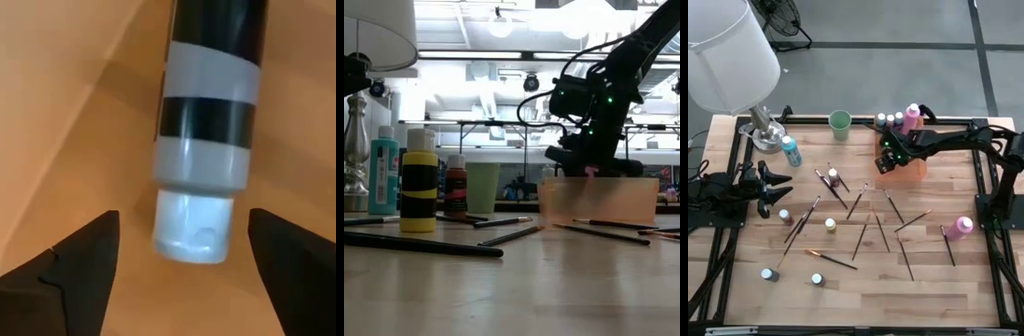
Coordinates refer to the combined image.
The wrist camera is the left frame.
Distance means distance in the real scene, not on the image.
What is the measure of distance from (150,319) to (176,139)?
0.082 m

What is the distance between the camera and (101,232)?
0.275 feet

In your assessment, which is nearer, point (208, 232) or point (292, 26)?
point (208, 232)

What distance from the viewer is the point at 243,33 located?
94mm

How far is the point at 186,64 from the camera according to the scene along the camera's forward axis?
95 millimetres

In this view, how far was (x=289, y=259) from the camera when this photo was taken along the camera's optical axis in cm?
8.0

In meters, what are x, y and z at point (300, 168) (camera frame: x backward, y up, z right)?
(-0.126, 0.000, 0.055)

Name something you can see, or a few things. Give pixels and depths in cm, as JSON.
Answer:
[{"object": "pale cap", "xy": [193, 227], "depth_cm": 9.6}]

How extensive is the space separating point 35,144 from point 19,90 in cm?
2.6

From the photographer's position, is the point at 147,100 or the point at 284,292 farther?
the point at 147,100

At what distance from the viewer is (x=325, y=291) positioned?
0.067m

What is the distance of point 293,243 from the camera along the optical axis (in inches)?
3.10

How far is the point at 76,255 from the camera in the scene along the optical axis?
0.229 feet

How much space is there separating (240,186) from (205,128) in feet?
0.073

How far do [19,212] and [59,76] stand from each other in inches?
2.49

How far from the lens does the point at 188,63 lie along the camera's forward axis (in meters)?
0.095

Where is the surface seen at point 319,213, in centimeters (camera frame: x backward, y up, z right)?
(-12.5, -1.8, 6.2)
